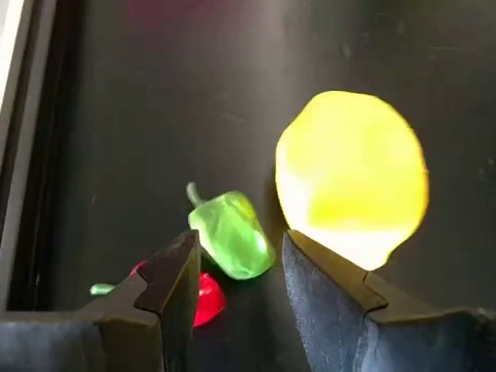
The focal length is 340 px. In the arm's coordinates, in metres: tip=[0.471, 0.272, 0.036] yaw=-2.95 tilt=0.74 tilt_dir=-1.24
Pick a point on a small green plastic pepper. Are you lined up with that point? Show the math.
Small green plastic pepper: pixel (231, 235)
Where the gripper would land if lowered straight down: (248, 257)
Error right in the image ≈ -0.006 m
Error up in the image ≈ 0.008 m
Image right, in the arm's axes = (cos(yaw), sin(yaw)) = (cos(-2.95), sin(-2.95)) = (-0.982, -0.190)
Image up, in the arm's axes = (-sin(yaw), cos(yaw)) = (0.190, -0.982)
Move = error right × image right + error up × image up = -0.006 × (-0.982, -0.190) + 0.008 × (0.190, -0.982) = (0.007, -0.007) m
New position = tip + move = (0.471, 0.272) + (0.007, -0.007) = (0.478, 0.265) m
Distance to move = √(0.007² + (-0.007)²) = 0.010 m
Lined up (within 0.02 m)? 0.010 < 0.02, so yes
